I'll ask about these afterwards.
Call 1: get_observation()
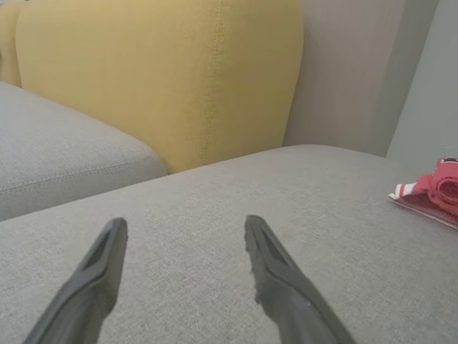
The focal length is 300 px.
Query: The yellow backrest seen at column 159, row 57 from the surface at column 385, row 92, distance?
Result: approximately 0.487 metres
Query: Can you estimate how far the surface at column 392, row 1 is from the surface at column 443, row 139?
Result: approximately 0.405 metres
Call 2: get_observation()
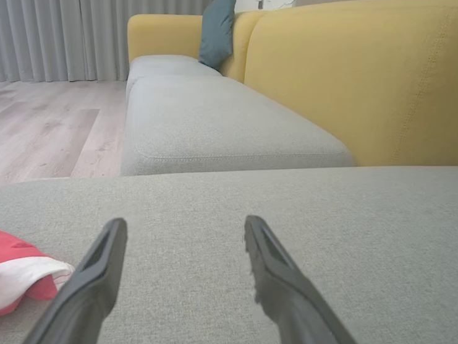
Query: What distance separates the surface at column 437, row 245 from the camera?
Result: approximately 0.353 metres
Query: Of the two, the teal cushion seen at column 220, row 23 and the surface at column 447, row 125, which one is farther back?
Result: the teal cushion seen at column 220, row 23
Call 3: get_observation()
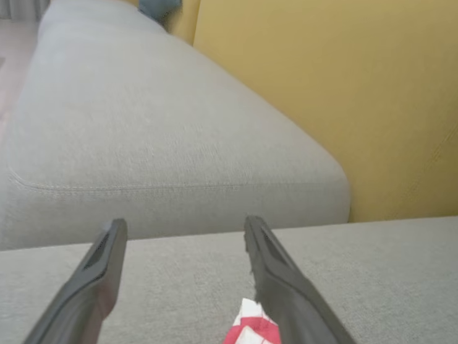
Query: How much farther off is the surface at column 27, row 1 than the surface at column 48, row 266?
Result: approximately 2.475 metres
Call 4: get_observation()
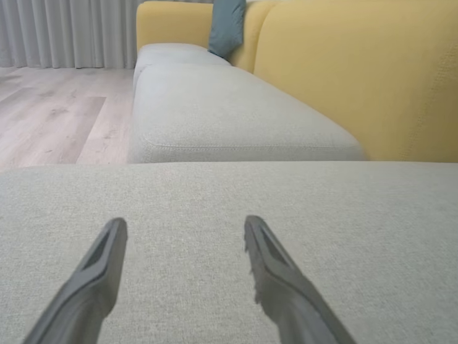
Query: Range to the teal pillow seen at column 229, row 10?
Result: approximately 1.855 metres
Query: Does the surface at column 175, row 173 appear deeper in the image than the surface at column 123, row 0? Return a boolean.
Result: false
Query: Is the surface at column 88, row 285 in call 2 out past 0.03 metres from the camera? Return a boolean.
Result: true
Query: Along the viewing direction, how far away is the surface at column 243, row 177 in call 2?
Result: approximately 0.496 metres
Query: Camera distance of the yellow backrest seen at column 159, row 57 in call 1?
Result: approximately 0.604 metres
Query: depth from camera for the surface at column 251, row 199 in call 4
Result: approximately 0.382 metres
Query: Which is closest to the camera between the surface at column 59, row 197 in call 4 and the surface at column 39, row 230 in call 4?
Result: the surface at column 39, row 230 in call 4
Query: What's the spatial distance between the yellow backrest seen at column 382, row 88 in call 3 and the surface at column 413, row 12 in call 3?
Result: approximately 0.116 metres
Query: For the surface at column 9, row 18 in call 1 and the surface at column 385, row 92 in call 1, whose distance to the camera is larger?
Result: the surface at column 9, row 18 in call 1
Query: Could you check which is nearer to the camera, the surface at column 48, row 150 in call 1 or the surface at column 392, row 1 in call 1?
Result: the surface at column 48, row 150 in call 1
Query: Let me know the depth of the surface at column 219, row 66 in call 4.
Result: approximately 1.541 metres
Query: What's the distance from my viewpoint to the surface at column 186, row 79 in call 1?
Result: approximately 0.572 metres
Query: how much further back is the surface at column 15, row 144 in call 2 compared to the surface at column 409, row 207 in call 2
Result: approximately 1.072 metres
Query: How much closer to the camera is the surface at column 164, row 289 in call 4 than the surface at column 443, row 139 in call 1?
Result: 0.618 metres
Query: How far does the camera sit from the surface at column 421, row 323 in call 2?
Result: approximately 0.258 metres
